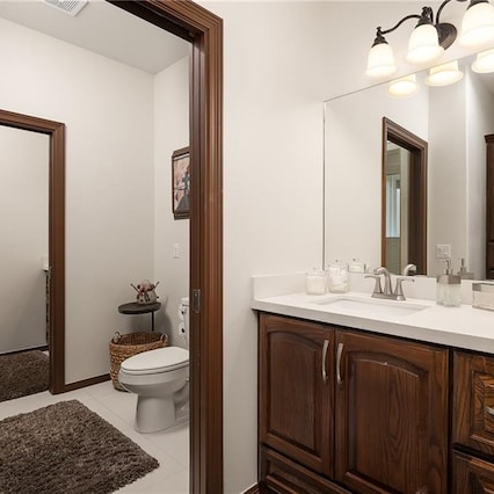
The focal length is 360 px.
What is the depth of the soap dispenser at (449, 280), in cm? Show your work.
Endpoints: (449, 258), (449, 306)
Physical span ≈ 20.1 cm
Span in pixels = 306 - 258 = 48 px
Depth = focal length × physical span / span in pixels = 360 × 20.1 / 48 = 150.8 cm
